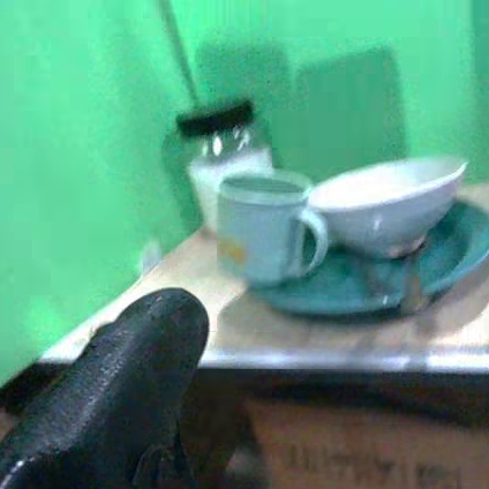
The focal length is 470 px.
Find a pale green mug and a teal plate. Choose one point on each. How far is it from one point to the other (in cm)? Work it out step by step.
Pale green mug: pixel (264, 216), depth ≈ 35.0 cm
Teal plate: pixel (464, 239), depth ≈ 39.7 cm
Gap in the image plane ≈ 16.5 cm
Depth gap = 39.7 - 35.0 = 4.7 cm
Total distance = √(gap in the image plane² + depth gap²) = √(16.5² + 4.7²) = 17.2 cm
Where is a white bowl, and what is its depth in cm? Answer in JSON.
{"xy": [382, 208], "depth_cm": 35.7}
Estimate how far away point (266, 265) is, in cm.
37.1
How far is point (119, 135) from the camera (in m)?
0.496
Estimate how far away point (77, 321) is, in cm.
45.0
